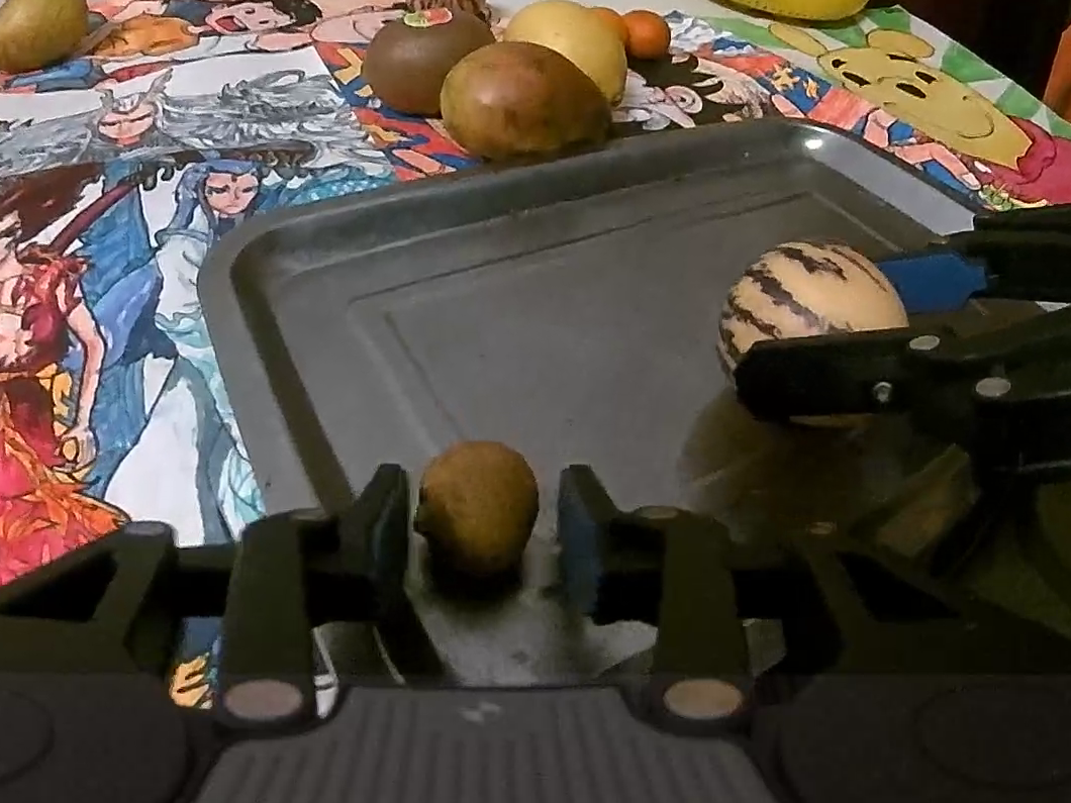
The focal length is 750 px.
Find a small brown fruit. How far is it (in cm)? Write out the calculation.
Position in the image: (478, 506)
Edge pixels: (460, 574), (493, 441)
Apparent size = sqrt((493 - 460)^2 + (574 - 441)^2) = 137 px
Real size: about 2.9 cm
Distance from the camera = focal length * real size / apparent size = 750 * 2.9 / 137 = 15.9 cm
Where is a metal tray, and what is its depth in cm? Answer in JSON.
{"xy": [576, 266], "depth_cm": 26.2}
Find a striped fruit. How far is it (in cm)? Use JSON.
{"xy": [814, 326], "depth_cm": 16.8}
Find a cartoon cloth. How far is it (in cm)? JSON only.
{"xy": [2, 247], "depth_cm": 23.3}
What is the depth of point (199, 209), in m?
0.265
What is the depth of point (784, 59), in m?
0.423
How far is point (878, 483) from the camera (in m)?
0.186
